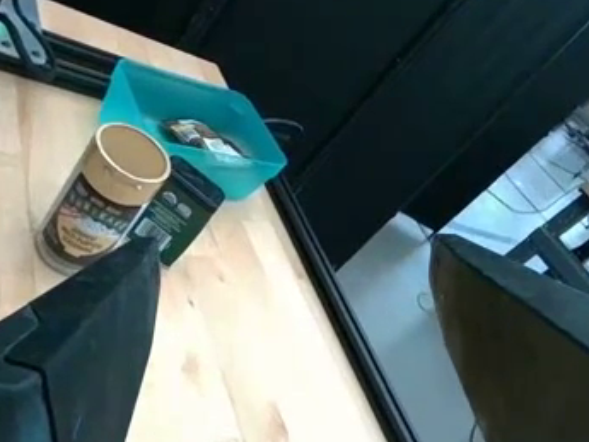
The tan cylinder at (122, 173) is located 267mm from the end effector's fingertips.
